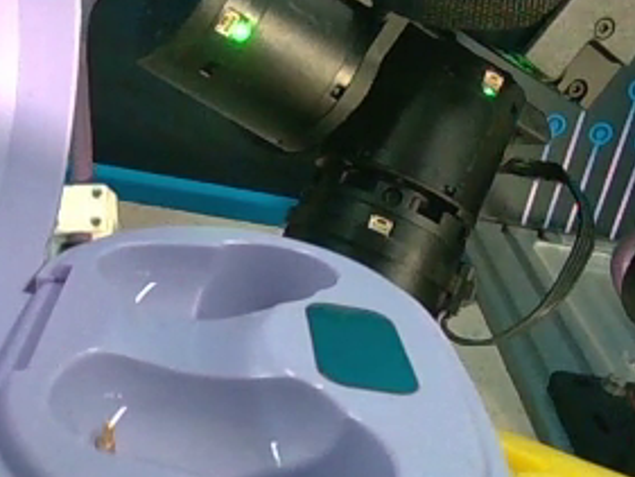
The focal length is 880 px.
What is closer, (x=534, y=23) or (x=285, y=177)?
(x=534, y=23)

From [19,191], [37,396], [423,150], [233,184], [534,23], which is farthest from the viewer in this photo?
[233,184]

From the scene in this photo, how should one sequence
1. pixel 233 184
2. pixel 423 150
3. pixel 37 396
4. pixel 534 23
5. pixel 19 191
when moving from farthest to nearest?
pixel 233 184, pixel 423 150, pixel 534 23, pixel 19 191, pixel 37 396

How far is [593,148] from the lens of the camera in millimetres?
695

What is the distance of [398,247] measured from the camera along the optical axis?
0.272 m

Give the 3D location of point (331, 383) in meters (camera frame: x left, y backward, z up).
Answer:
(-0.001, -0.075, -0.012)

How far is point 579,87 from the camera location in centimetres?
26.6

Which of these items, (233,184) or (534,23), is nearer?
(534,23)

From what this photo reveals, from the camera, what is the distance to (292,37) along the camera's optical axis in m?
0.246

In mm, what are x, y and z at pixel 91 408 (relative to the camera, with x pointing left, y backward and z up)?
(19, -73, -14)

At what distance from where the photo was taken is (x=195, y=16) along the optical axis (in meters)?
0.234

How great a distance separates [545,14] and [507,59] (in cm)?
2.8

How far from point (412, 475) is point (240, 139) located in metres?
0.621

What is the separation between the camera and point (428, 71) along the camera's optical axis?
0.278 m

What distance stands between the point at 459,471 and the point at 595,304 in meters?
0.587

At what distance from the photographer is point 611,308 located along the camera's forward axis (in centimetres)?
62.8

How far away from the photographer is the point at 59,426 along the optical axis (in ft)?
0.221

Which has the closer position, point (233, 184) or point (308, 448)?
point (308, 448)

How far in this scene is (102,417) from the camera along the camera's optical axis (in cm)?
7.3

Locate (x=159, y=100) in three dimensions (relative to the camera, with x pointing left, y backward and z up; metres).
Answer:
(0.121, -0.660, 0.105)

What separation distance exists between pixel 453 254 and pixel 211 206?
40.1 cm
